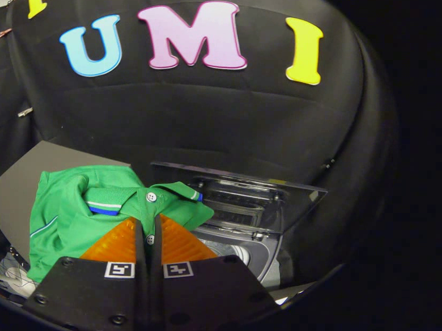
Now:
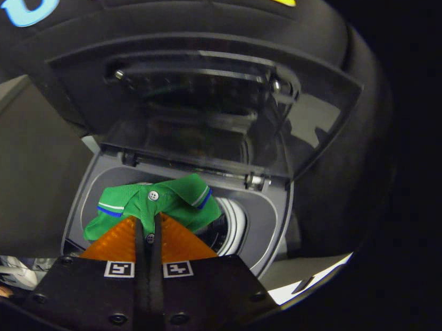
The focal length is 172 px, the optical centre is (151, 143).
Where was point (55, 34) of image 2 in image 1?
[109, 92]
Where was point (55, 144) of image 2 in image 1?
hidden
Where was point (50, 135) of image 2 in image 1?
hidden
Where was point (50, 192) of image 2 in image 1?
hidden
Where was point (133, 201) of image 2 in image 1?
moved
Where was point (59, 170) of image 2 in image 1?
hidden
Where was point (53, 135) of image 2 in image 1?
hidden
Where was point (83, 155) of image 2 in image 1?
hidden
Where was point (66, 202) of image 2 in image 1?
hidden
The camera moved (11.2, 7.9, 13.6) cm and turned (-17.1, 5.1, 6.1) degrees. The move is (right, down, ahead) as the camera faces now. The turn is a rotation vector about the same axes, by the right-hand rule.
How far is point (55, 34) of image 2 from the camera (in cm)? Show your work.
In image 1: (109, 92)
Lens distortion: too large to triangulate
Depth ≈ 47.8 cm
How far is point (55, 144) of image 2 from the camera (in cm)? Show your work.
In image 1: hidden, so can't triangulate
Depth ≈ 31.5 cm
